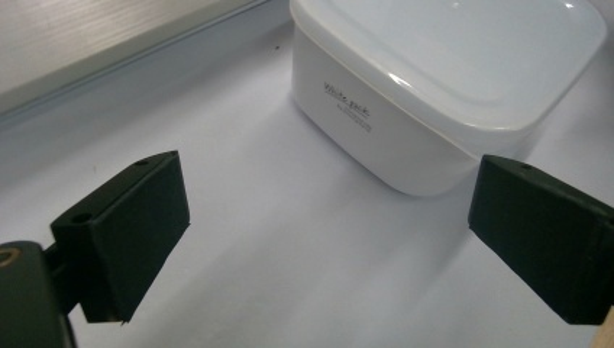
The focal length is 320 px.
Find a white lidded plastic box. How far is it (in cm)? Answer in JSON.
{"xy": [440, 80], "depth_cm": 10.8}
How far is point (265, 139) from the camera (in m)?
0.167
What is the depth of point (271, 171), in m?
0.158
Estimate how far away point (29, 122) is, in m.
0.155
